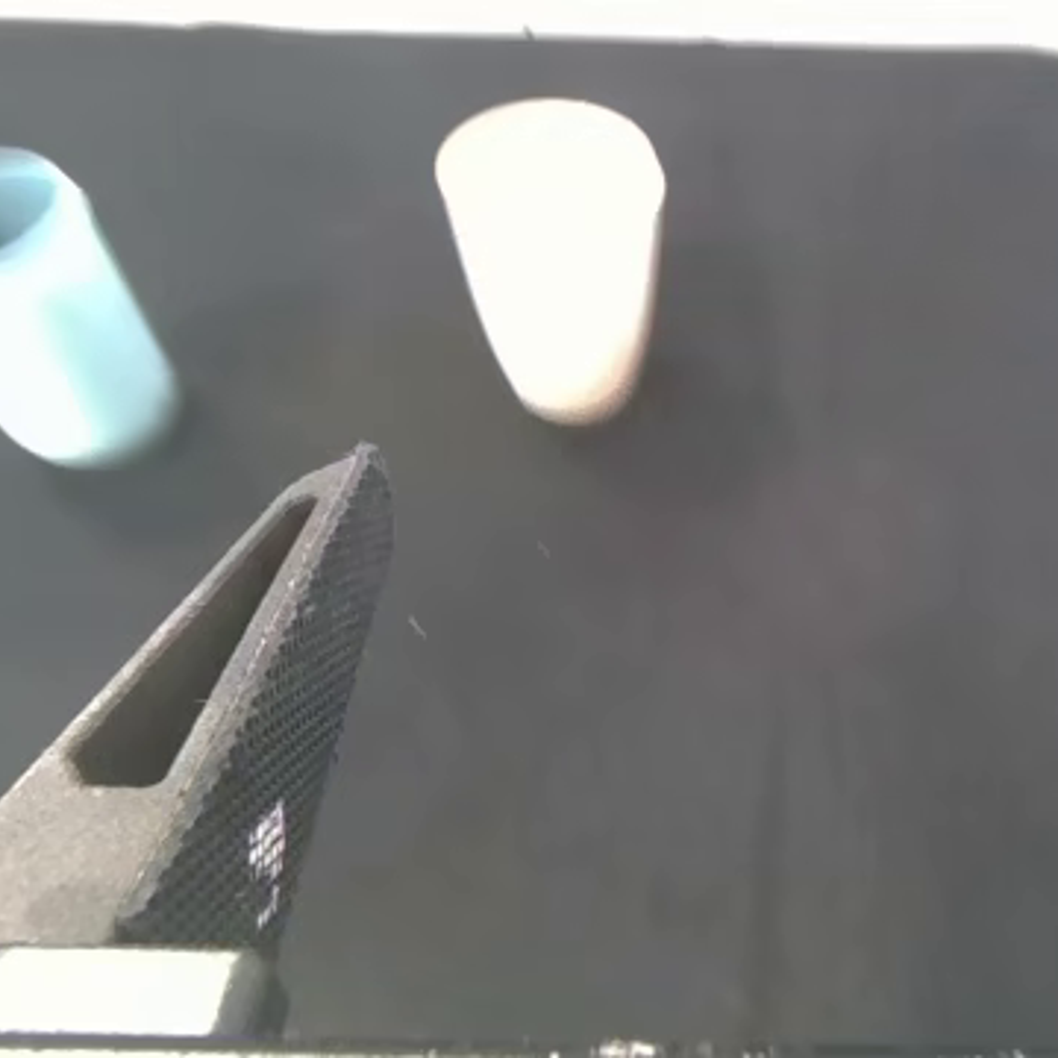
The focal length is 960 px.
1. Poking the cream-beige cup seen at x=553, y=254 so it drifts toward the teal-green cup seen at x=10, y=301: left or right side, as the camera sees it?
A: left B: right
B
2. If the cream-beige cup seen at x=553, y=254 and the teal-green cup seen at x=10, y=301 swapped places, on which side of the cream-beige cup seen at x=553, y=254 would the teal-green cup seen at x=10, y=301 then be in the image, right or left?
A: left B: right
B
